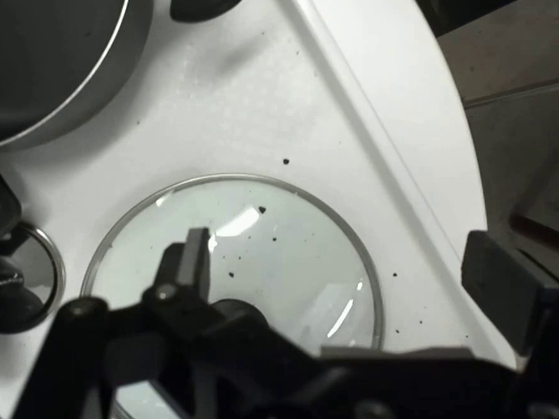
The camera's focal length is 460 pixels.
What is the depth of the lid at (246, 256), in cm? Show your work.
Real span ≈ 22.7 cm
Endpoints: (115, 226), (379, 287)
Apparent span = sqrt((379 - 115)^2 + (287 - 226)^2) = 271 px
Distance from the camera = focal length * real span / apparent span = 460 * 22.7 / 271 = 38.5 cm
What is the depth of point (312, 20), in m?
0.364
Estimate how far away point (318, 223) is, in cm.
38.7
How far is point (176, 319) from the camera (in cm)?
10.5
